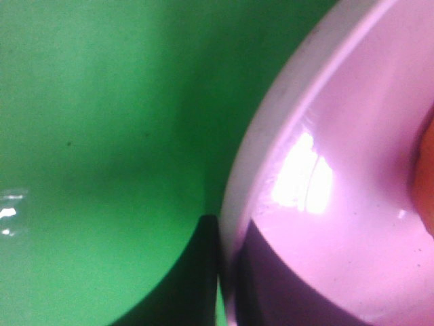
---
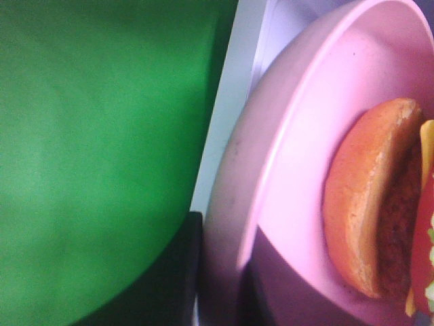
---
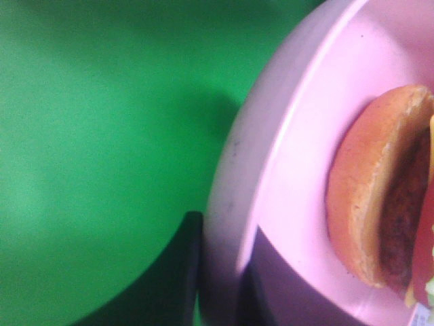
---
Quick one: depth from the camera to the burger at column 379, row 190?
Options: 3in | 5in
5in
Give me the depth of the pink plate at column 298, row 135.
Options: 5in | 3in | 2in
5in
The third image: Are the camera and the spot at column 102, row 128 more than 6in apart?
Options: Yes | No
Yes
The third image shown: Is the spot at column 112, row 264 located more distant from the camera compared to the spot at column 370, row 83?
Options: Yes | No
Yes
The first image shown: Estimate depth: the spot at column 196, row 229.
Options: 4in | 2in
4in
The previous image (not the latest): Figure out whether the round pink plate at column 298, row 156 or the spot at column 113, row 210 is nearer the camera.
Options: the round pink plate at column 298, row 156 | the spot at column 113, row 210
the round pink plate at column 298, row 156
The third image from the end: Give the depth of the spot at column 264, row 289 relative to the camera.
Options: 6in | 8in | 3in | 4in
3in
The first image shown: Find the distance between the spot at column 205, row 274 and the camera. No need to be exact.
3in
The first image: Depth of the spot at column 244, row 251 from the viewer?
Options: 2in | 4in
4in
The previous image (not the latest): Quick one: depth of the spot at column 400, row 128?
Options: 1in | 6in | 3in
6in
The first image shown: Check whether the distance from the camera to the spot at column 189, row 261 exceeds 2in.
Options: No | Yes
Yes
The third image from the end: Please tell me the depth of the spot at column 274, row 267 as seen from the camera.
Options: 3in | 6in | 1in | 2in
3in
